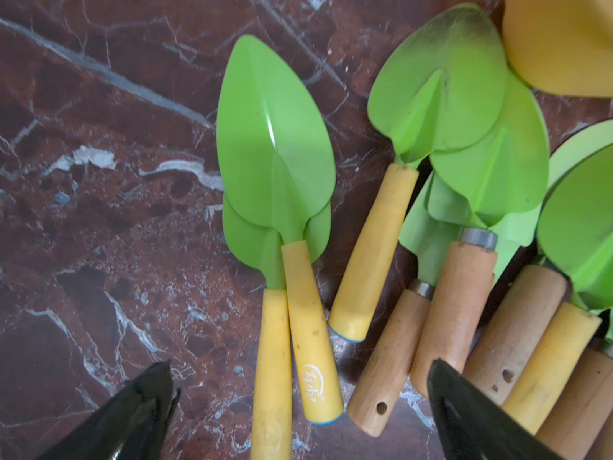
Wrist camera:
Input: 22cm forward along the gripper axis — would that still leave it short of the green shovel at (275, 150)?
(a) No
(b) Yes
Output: a
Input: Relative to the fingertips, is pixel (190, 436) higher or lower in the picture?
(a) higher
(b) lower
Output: b
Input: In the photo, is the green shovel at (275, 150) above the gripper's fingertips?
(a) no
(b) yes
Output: b
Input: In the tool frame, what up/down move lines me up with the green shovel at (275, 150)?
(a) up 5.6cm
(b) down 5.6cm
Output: a
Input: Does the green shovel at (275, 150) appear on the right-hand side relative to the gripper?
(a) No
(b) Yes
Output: a
